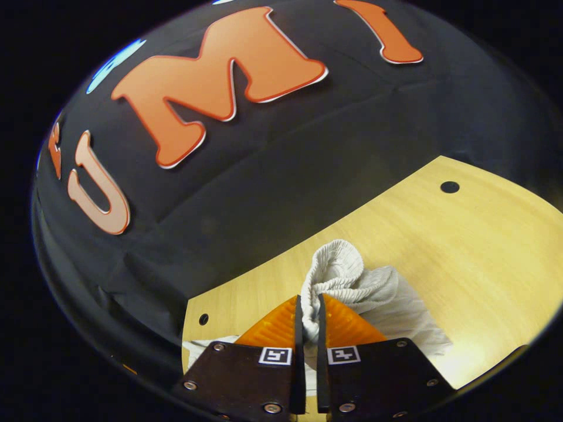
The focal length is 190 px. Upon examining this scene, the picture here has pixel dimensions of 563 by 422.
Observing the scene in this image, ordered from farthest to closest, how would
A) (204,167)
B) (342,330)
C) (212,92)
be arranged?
(204,167) > (212,92) > (342,330)

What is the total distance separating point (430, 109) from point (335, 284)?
58.0 centimetres

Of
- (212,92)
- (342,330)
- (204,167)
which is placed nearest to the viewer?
(342,330)

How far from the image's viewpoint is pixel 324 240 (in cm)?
40.9

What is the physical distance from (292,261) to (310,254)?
1.92 inches

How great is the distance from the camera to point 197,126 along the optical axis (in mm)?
331

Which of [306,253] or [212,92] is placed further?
[306,253]

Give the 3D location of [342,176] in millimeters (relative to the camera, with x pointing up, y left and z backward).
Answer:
(94, -142, -417)

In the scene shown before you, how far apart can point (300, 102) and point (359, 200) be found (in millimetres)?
299

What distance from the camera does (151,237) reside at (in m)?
0.47

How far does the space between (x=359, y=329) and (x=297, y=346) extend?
0.03m

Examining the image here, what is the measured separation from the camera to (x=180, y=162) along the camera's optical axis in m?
0.37

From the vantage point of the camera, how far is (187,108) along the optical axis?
0.30 m

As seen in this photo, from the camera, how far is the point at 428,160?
390 millimetres

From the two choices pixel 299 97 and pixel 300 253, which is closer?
pixel 299 97

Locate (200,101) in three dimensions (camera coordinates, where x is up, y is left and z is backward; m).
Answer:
(0.249, 0.174, -0.293)

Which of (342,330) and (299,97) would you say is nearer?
(342,330)

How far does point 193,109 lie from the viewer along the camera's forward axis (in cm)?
30.1

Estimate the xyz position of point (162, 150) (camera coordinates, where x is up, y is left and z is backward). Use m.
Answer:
(0.156, 0.276, -0.345)

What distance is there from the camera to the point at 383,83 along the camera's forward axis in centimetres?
29.6

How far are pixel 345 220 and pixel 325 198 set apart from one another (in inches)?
2.96

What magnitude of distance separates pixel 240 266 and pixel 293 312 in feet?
1.41

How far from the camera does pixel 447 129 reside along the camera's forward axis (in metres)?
0.34
